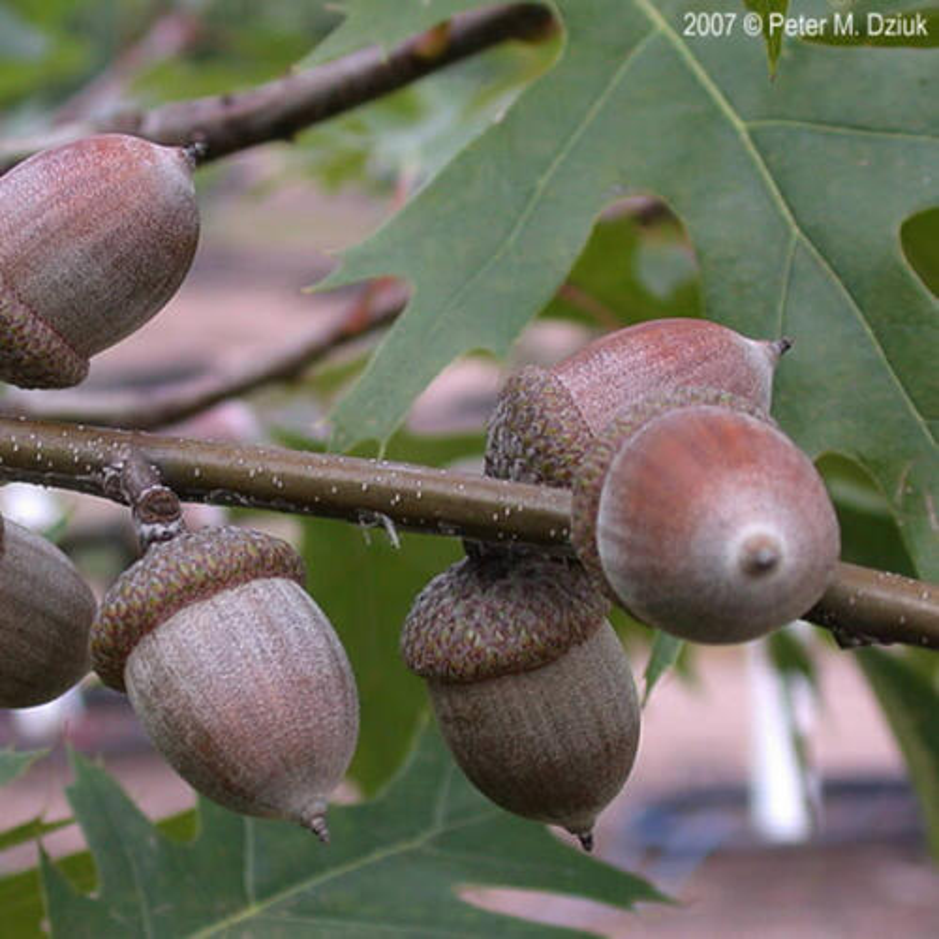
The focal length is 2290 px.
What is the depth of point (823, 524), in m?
0.158
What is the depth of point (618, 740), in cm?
18.3
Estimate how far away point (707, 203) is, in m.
0.231
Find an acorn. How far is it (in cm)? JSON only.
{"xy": [231, 671], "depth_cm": 17.4}
